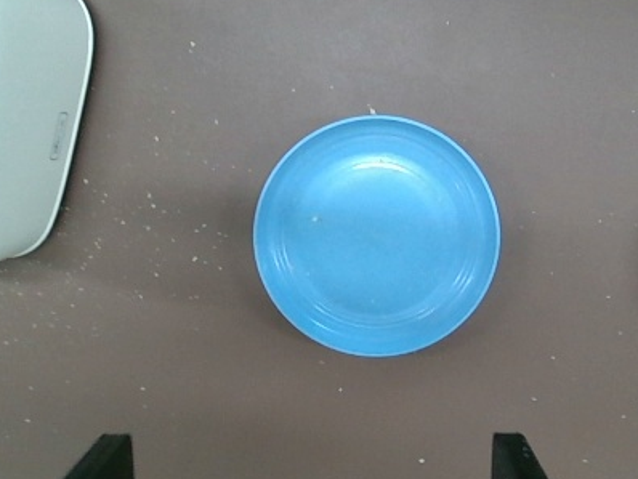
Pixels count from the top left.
1. What is the depth value of the point at <270, 34>?
(A) 1000 millimetres
(B) 496 millimetres
(B) 496 millimetres
2. Range to the point at <215, 348>?
(A) 289 millimetres
(B) 551 millimetres
(B) 551 millimetres
3. The point at <37, 44> vs the point at <124, 458>: is the first one nearer the camera?
(A) No
(B) Yes
(A) No
